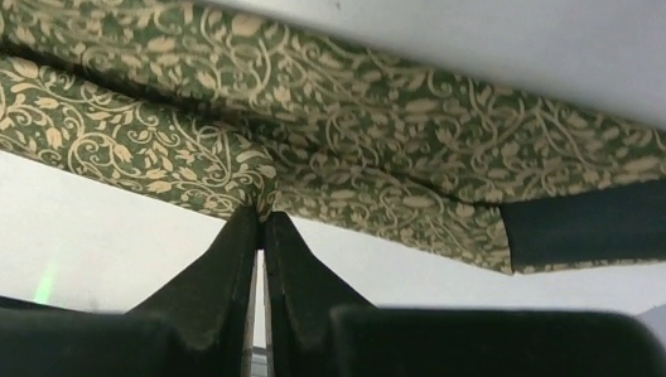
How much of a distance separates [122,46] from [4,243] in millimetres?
149

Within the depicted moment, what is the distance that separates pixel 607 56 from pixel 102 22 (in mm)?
107

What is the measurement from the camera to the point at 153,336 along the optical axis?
0.106ft

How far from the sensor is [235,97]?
128 mm

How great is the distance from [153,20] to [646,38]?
0.333 feet

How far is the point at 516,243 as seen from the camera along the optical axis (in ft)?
0.58

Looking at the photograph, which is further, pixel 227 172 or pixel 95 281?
pixel 95 281

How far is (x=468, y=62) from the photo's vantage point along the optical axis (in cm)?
12.4

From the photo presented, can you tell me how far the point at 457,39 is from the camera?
118 millimetres

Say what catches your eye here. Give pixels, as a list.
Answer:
- tie (155, 88)

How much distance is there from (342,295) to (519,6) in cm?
6.7

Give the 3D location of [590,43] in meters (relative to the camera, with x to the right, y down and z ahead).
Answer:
(0.053, -0.030, 0.118)

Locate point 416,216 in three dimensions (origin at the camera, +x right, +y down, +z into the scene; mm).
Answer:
(24, 8, 164)

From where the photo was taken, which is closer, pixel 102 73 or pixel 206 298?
pixel 206 298

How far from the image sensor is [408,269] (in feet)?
0.71

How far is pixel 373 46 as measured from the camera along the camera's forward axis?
120mm

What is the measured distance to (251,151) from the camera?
0.13 metres

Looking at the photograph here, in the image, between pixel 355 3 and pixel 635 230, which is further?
pixel 635 230
